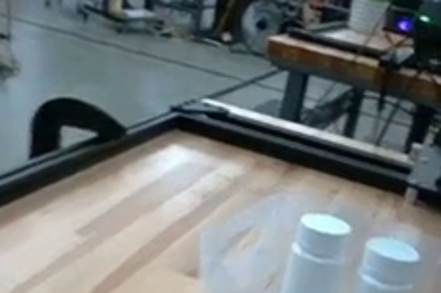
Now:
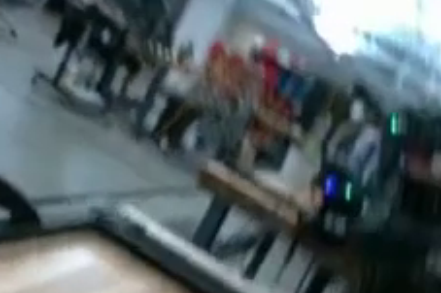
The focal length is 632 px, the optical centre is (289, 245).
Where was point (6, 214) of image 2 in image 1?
[94, 134]
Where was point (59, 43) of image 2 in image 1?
out of view
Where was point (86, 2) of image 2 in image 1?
out of view
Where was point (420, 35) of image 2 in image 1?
out of view
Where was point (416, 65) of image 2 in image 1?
out of view
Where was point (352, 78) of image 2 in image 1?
out of view
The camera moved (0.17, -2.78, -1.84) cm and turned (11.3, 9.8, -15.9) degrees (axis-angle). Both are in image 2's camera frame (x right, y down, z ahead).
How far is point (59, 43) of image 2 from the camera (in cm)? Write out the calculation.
In image 1: out of view, so can't triangulate
Depth ≈ 516.6 cm
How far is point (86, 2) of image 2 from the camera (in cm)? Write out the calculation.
In image 1: out of view, so can't triangulate
Depth ≈ 506.0 cm
